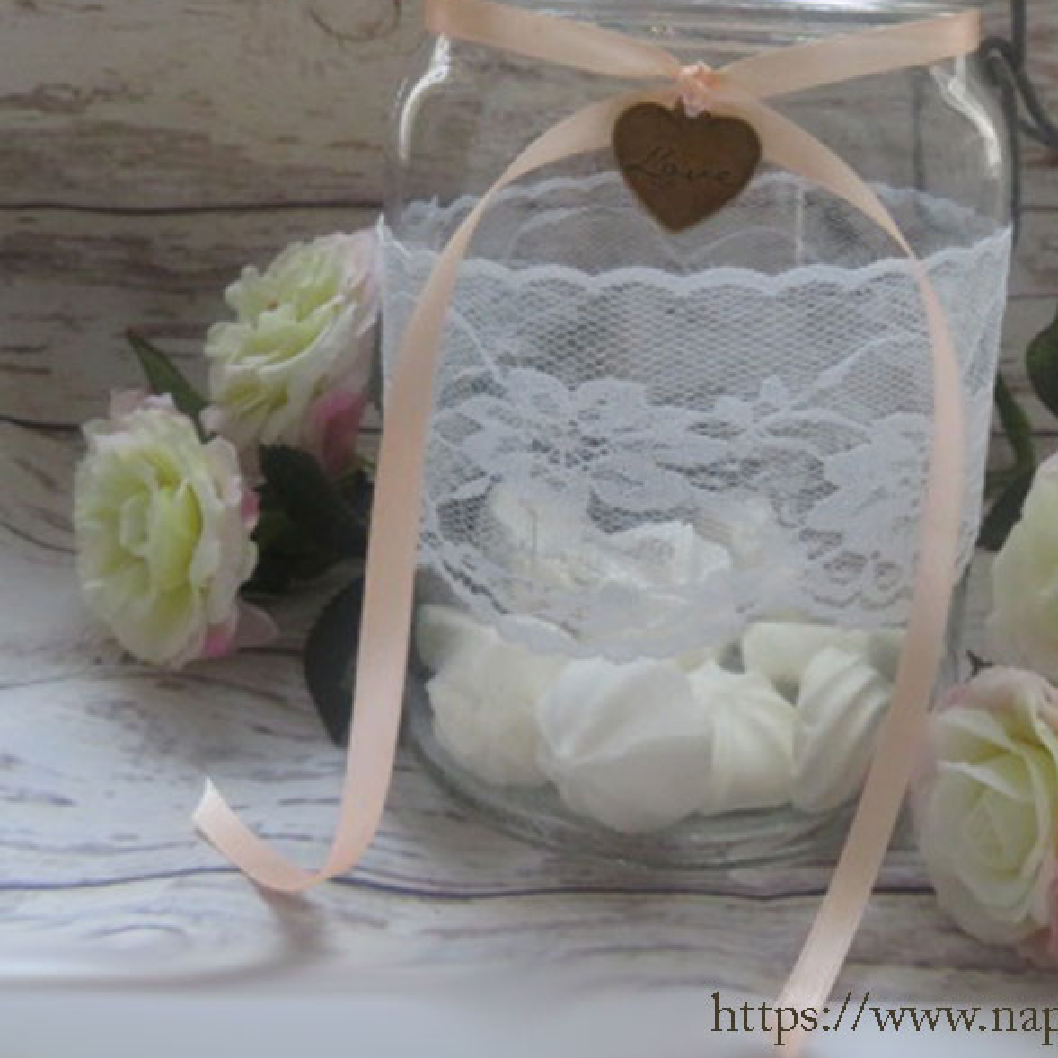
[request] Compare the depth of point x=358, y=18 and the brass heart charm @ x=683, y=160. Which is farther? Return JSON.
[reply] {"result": "point x=358, y=18"}
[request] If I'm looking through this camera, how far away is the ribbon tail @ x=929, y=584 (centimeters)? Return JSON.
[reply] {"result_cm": 50.4}
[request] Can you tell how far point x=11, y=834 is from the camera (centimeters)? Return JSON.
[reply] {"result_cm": 53.3}
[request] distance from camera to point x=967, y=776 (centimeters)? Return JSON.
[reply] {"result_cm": 49.7}
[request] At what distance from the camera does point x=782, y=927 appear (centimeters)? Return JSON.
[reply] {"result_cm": 51.3}
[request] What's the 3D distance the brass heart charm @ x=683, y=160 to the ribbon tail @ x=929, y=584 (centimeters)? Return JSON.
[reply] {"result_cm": 8.1}
